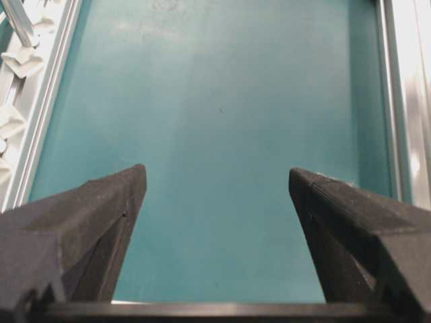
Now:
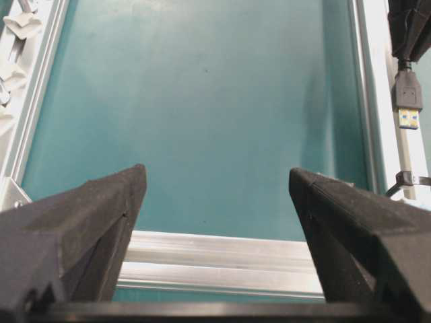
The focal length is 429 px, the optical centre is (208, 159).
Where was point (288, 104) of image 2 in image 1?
[311, 150]
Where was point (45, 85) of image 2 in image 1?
[46, 126]
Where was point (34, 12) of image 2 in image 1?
[35, 47]
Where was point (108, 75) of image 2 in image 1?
[114, 114]
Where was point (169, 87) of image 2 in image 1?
[180, 129]
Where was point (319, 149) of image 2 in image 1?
hidden
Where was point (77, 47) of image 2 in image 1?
[81, 82]
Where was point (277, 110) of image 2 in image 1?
[299, 157]
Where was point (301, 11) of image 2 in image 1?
[325, 43]
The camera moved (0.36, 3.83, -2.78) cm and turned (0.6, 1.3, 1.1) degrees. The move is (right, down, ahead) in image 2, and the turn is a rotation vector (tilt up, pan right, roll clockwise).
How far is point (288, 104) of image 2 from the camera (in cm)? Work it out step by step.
Match in image 1: (311, 150)
Lens distortion: small
Corrected for the turn = (311, 150) rotated by (-0.6, -1.3, -1.1) degrees = (301, 153)
Parallax in y = 153 - 104 = 49 px
Pixels from centre = 153 - 159 = -6 px
Depth = (focal length * move down - pixels from centre * move ahead) / parallax = (429 * 3.83 - (-6) * (-2.78)) / 49 = (1643.07 - 16.68) / 49 = 1626.39 / 49 = 33.2 cm
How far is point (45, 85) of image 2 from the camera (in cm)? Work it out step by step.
Match in image 1: (46, 126)
Lens distortion: small
Corrected for the turn = (46, 126) rotated by (-0.6, -1.3, -1.1) degrees = (34, 133)
Parallax in y = 133 - 85 = 48 px
Pixels from centre = 133 - 159 = -26 px
Depth = (focal length * move down - pixels from centre * move ahead) / parallax = (429 * 3.83 - (-26) * (-2.78)) / 48 = (1643.07 - 72.28) / 48 = 1570.79 / 48 = 32.7 cm
